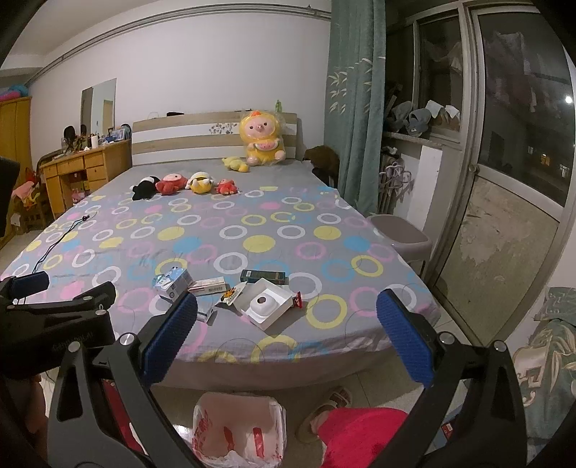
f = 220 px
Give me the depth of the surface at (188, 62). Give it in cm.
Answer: The depth is 163.6 centimeters.
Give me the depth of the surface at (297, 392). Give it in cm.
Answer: The depth is 67.6 centimeters.
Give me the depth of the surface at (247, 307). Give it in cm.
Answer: The depth is 48.0 centimeters.
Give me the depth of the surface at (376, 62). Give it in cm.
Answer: The depth is 101.2 centimeters.
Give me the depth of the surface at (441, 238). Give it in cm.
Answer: The depth is 108.9 centimeters.
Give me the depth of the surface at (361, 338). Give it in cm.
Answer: The depth is 45.2 centimeters.
